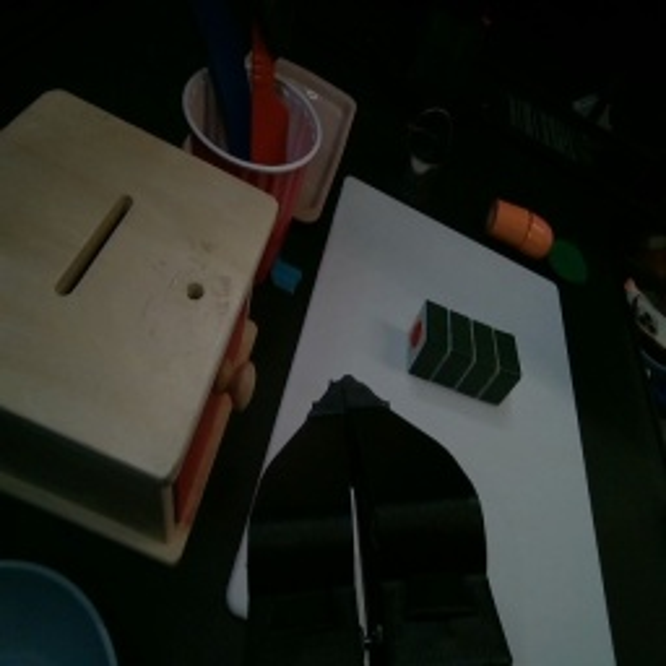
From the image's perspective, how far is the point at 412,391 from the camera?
0.348 meters

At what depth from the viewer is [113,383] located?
0.520 ft

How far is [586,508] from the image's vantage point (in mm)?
340

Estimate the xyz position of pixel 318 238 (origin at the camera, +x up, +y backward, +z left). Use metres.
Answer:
(0.074, -0.411, 0.017)

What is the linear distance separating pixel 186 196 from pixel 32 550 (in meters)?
0.173

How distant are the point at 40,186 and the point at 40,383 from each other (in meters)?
0.085

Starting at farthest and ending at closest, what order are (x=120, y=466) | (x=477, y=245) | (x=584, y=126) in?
(x=584, y=126) > (x=477, y=245) > (x=120, y=466)

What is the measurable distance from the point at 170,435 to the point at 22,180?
4.97 inches

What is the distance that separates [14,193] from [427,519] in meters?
0.216

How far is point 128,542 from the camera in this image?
0.231 metres

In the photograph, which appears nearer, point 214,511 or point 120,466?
point 120,466

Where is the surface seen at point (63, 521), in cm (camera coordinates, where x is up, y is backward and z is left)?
(-8.3, -23.5, 16.1)

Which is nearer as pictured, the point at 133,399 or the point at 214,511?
the point at 133,399

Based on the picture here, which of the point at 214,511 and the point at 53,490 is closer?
the point at 53,490

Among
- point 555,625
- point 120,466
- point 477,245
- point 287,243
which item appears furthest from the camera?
point 477,245

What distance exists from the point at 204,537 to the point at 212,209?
151 mm

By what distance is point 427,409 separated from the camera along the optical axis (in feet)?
1.126

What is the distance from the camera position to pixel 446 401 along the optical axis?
353 mm

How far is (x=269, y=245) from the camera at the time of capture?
317 mm

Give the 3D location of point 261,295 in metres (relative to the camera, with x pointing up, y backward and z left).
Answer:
(0.026, -0.355, 0.065)

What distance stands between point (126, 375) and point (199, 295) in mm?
46

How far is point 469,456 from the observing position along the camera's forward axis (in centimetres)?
33.2

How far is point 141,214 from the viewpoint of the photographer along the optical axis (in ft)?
0.658
